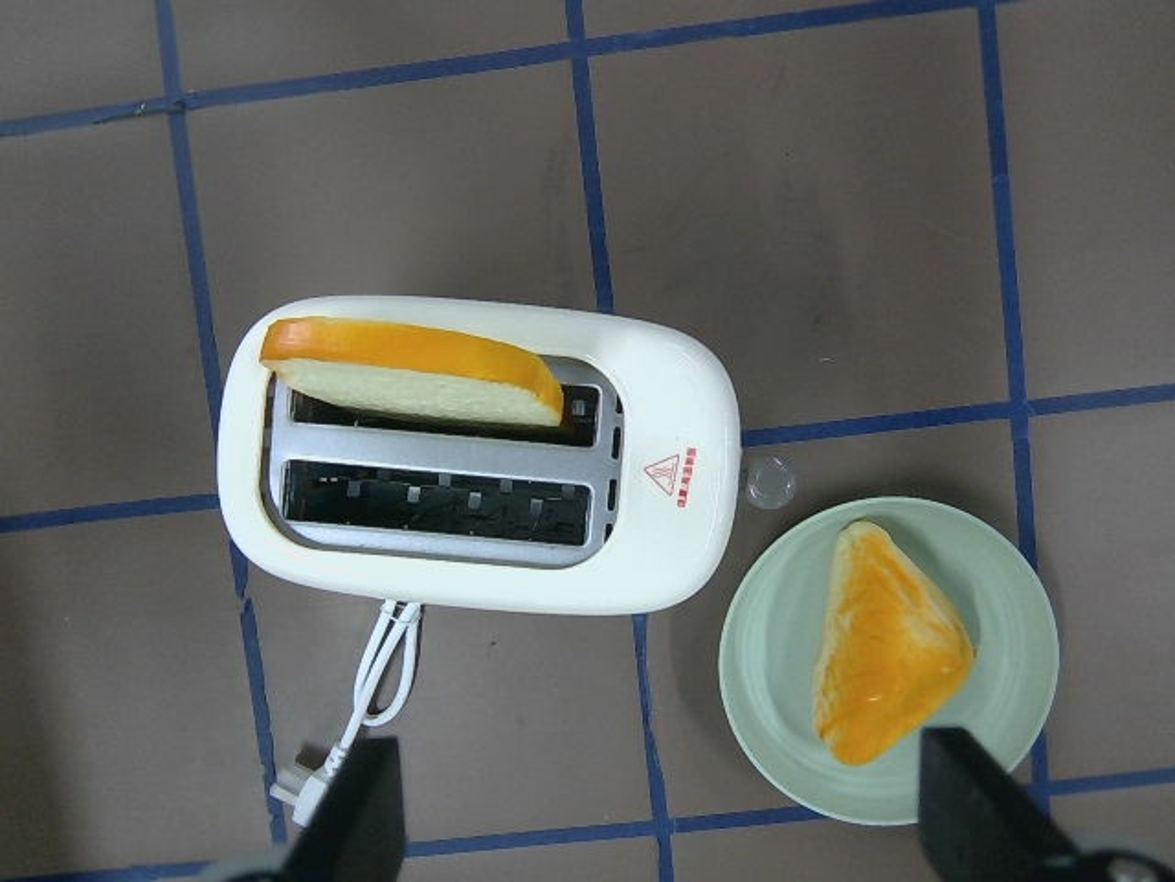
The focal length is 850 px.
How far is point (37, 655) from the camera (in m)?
0.55
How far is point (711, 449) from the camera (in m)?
0.35
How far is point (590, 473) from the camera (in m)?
0.36
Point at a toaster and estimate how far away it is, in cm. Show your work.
Location: (601, 513)
Edge pixels: (218, 433), (738, 476)
Size in the image = √((738 − 218)² + (476 − 433)²) = 522 px
Actual size ≈ 22.0 cm
Distance = focal length × actual size ÷ size in the image = 850 × 22.0 ÷ 522 = 35.8 cm
